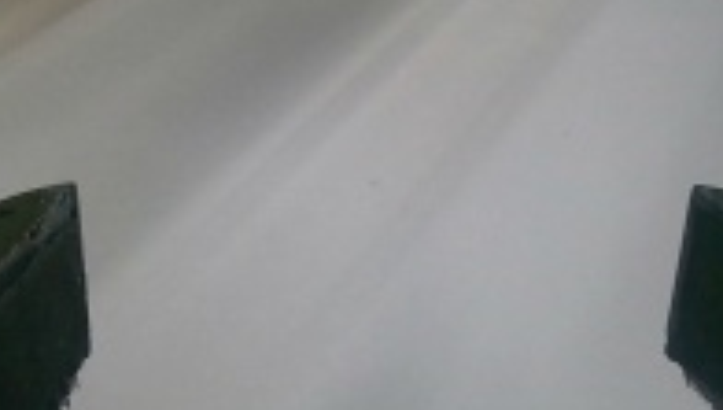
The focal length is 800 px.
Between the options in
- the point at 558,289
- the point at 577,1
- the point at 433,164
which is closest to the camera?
the point at 558,289

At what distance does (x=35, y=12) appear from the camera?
0.277 meters

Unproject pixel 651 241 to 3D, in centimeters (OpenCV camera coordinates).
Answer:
(8.9, 1.1, 25.4)

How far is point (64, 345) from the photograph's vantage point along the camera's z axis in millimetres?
86

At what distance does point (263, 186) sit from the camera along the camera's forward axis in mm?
243

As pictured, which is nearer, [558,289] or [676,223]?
[558,289]

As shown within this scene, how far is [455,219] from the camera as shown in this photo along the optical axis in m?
0.247

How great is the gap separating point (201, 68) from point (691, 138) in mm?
173

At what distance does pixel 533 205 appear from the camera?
256 millimetres

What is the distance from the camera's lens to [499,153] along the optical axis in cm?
26.9

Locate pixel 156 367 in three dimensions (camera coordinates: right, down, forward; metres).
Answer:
(-0.052, 0.041, 0.200)

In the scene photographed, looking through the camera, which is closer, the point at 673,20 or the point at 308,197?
the point at 308,197

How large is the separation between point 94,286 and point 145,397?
36mm

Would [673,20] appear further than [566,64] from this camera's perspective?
Yes

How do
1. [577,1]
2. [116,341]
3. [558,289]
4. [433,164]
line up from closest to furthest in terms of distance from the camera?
[116,341] → [558,289] → [433,164] → [577,1]

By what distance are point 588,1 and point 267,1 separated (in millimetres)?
133

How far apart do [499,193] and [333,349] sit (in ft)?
0.260

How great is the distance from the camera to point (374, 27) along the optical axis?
300 mm

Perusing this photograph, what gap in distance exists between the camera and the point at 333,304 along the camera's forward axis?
0.221 metres

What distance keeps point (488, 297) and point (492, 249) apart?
1.8cm

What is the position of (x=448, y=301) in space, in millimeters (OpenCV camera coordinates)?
(24, 27, 228)

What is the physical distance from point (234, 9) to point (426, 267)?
0.420 feet

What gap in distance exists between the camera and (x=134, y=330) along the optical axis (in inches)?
8.10
